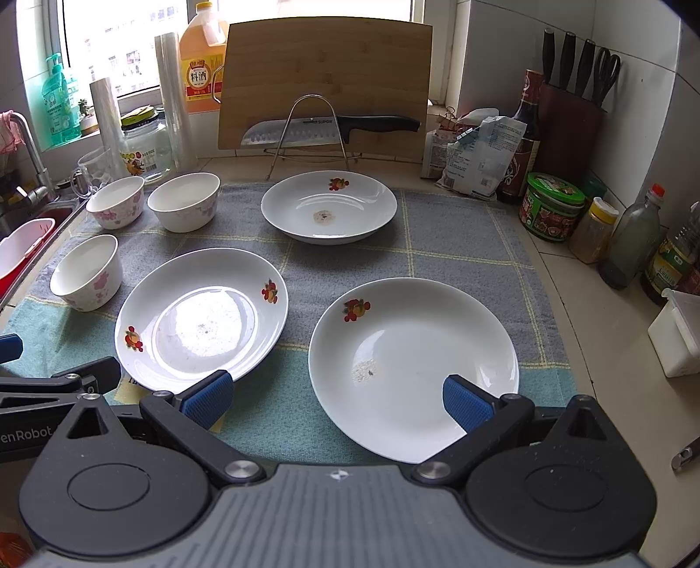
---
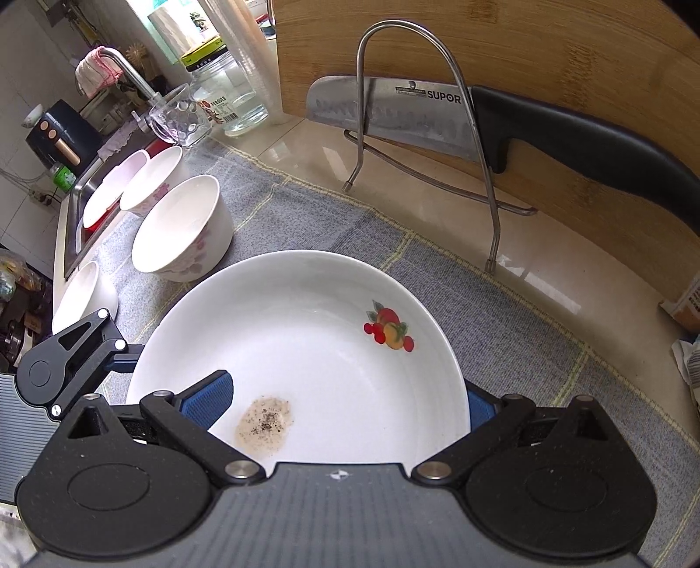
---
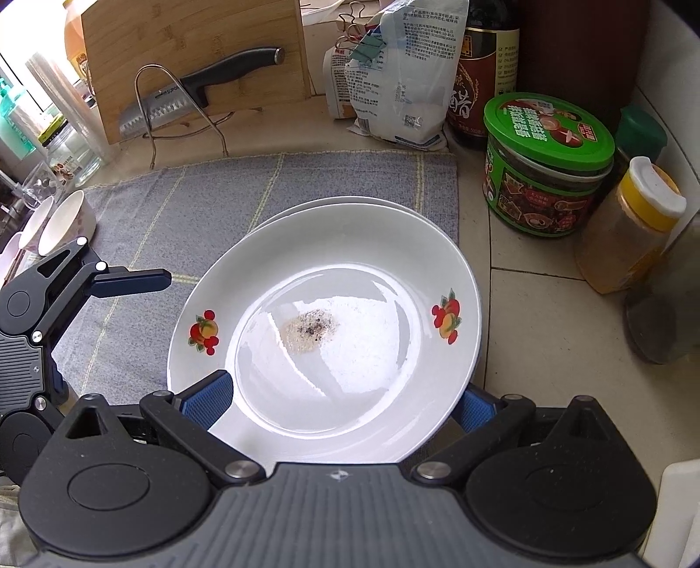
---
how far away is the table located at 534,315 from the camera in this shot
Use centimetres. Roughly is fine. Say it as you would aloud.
Nineteen centimetres
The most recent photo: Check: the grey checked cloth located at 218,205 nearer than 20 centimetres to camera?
Nope
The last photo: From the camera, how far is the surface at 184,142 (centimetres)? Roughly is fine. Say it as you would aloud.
Forty centimetres
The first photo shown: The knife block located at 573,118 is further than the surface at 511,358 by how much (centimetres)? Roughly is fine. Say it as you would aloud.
Eleven centimetres
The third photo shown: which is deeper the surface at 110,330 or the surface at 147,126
The surface at 147,126
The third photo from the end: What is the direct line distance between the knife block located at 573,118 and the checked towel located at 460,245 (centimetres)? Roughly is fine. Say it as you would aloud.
Thirty-two centimetres
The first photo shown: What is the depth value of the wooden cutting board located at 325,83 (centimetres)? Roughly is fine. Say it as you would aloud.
Forty-four centimetres
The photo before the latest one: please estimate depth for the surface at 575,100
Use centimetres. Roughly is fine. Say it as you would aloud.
Ten centimetres
